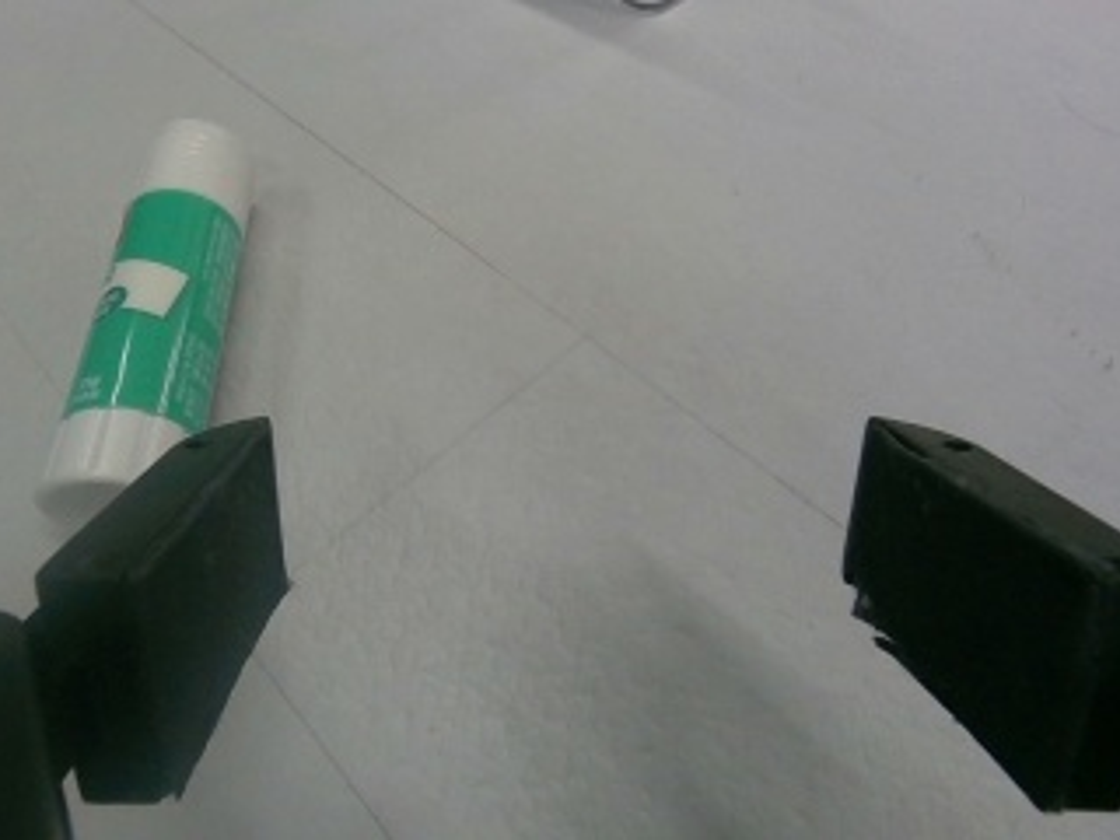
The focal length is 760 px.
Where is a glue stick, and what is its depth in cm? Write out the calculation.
Location: (138, 404)
Edges: (95, 309), (218, 348)
Span in the image = √((218 − 95)² + (348 − 309)²) = 129 px
Real span ≈ 2.4 cm
Distance = focal length × real span / span in the image = 760 × 2.4 / 129 = 14.1 cm
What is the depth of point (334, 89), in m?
0.225
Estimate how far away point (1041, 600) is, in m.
0.068
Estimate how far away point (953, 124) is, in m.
0.205
